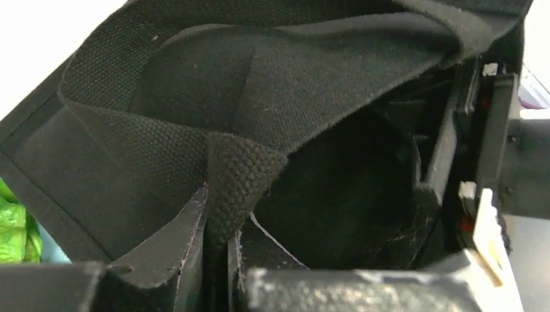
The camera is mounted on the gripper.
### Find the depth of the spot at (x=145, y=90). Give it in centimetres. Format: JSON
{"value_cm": 18.4}

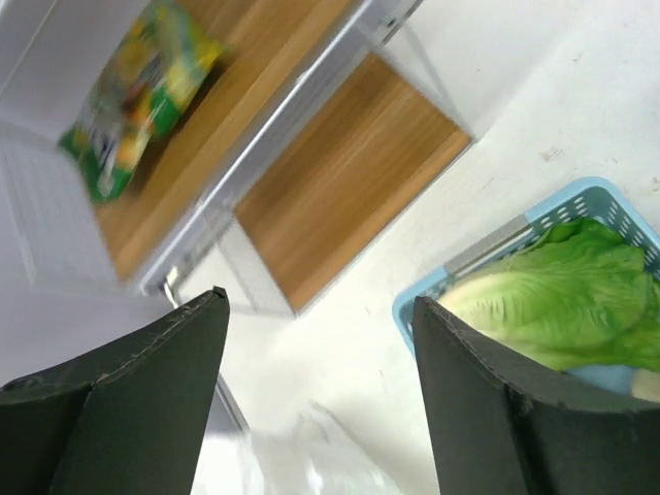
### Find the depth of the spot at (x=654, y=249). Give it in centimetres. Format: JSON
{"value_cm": 32.4}

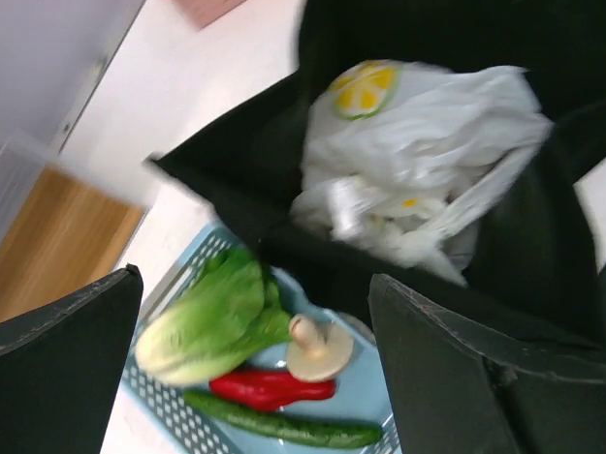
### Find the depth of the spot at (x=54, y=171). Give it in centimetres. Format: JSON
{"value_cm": 59.6}

